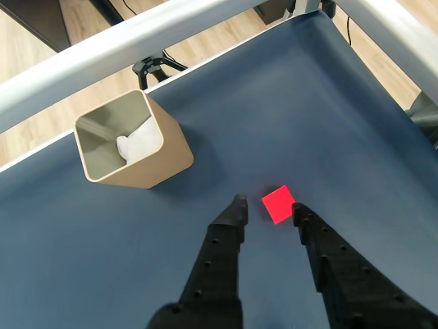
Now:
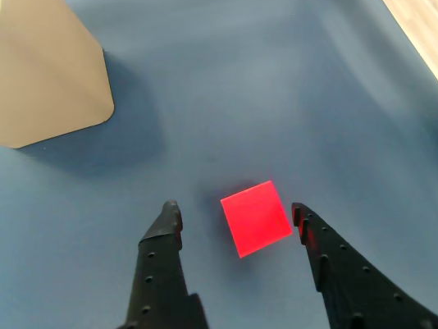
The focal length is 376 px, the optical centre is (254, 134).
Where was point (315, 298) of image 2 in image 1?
[298, 246]
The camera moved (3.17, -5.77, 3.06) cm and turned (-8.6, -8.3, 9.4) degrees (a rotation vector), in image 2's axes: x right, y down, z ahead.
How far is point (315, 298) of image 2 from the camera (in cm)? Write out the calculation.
Match in image 1: (298, 246)
Lens distortion: too large to triangulate
Estimated depth: about 17.5 cm
